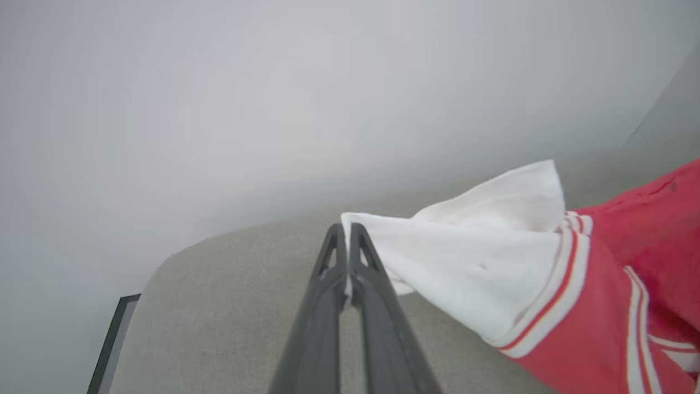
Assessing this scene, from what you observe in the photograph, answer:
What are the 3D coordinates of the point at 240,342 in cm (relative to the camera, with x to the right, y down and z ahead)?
(-11.6, 15.6, 28.9)

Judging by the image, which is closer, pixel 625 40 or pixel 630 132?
pixel 625 40

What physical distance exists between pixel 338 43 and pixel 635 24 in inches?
17.46

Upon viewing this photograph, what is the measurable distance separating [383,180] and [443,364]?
0.335 m

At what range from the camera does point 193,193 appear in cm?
48.5

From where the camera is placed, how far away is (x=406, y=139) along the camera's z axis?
18.45 inches

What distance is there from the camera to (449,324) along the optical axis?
0.894 ft

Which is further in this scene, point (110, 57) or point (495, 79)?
point (495, 79)

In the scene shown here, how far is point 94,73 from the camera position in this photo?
1.048ft

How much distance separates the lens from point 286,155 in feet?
1.503

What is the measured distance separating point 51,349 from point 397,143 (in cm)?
89.0

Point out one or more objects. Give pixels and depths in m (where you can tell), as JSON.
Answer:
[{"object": "pale wall", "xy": [273, 81], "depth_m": 0.367}, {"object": "dark skirting strip", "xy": [110, 341]}]

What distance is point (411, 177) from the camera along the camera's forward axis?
53.2 centimetres

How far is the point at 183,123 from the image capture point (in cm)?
39.2

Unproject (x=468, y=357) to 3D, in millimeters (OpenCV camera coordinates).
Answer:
(109, 149, 252)

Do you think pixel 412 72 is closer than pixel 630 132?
Yes

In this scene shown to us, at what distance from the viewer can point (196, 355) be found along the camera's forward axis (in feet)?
0.945

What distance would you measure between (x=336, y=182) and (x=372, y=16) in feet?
0.915
